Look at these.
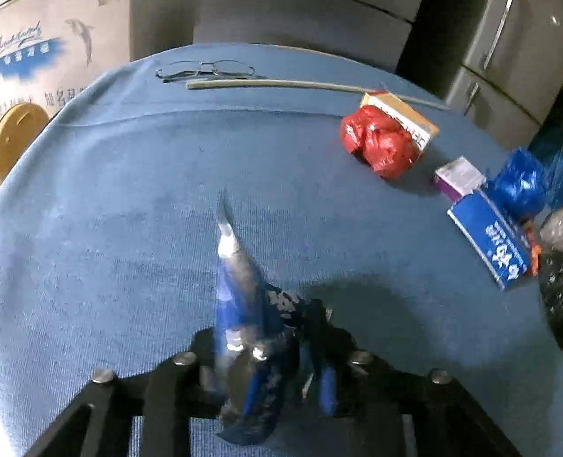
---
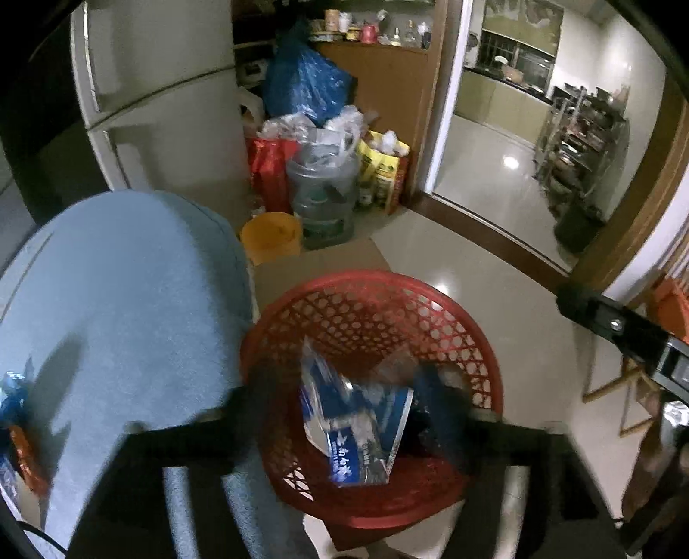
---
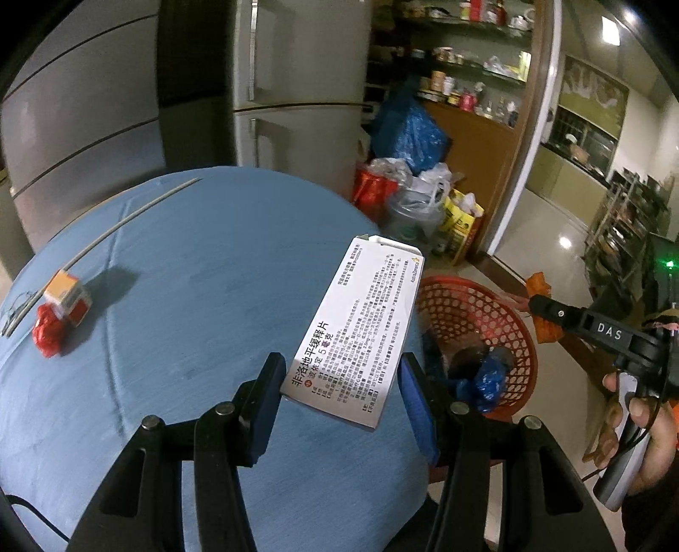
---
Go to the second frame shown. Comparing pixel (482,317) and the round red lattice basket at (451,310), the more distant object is pixel (482,317).
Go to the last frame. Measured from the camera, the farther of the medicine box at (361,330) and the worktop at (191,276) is the worktop.
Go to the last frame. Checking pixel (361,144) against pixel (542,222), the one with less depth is pixel (361,144).
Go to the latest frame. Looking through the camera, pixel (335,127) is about 84 centimeters away.
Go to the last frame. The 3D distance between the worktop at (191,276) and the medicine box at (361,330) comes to 25 centimeters.
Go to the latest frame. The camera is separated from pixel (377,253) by 15 centimeters.
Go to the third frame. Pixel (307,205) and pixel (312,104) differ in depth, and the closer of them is pixel (307,205).
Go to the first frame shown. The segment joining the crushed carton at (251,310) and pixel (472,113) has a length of 101 centimeters.
